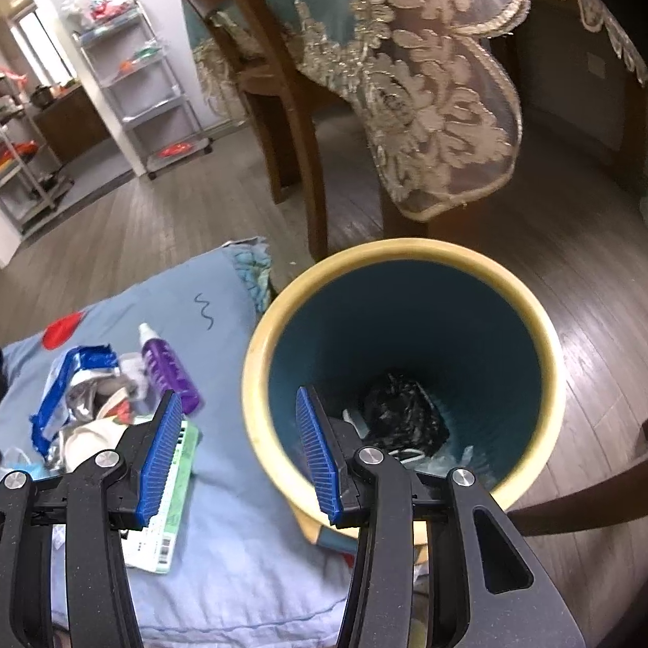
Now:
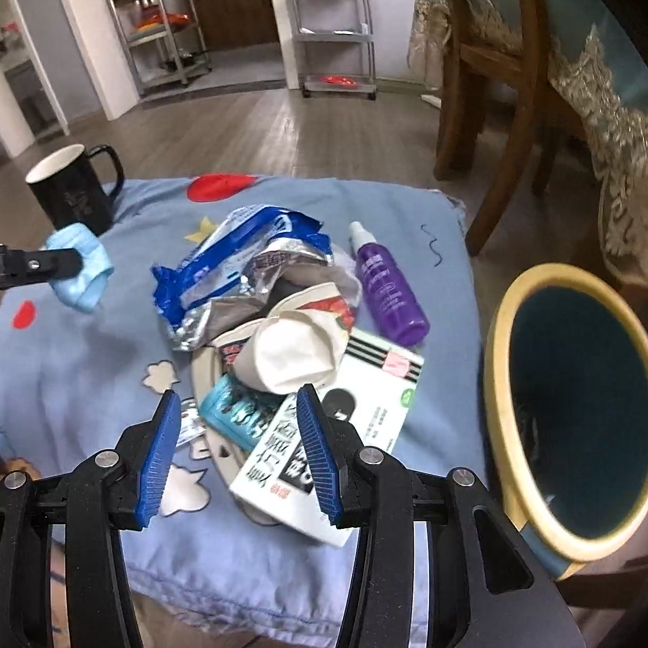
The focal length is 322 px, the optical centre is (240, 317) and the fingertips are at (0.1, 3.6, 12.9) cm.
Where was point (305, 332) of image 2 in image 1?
[92, 440]
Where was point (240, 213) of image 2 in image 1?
[58, 362]
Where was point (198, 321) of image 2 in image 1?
[59, 446]
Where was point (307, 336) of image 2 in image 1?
[93, 442]
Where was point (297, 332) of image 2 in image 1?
[88, 441]
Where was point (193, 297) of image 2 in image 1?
[53, 431]
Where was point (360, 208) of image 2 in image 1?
[152, 305]
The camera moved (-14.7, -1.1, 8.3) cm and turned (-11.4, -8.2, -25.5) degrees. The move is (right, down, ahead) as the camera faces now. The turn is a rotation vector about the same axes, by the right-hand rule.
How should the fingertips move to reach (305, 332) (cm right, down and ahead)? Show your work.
Same point in image 1: (92, 440)
Lens distortion: too large to triangulate
Depth by eye: about 17.9 cm
Right of the camera = (x - centre x) * depth / focal length = (305 - 240) * 17.9 / 322 = 3.6 cm
Down from the camera = (y - centre y) * depth / focal length = (332 - 317) * 17.9 / 322 = 0.8 cm
Offset = (right, down, depth) - fingertips = (3.6, 0.8, 17.9) - (0.1, 3.6, 12.9) = (3.5, -2.8, 5.0) cm
Is that point where the fingertips would close? no
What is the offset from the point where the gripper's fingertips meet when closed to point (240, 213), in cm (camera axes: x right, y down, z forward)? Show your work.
Same point in image 1: (58, 362)
Lens distortion: too large to triangulate
Depth by eye: about 25.5 cm
Right of the camera: about 0.0 cm
Down from the camera: about -8.5 cm
Offset = (right, down, depth) - fingertips = (0.0, -8.5, 25.5) - (0.1, 3.6, 12.9) = (-0.1, -12.1, 12.6) cm
Is that point where the fingertips would close? no
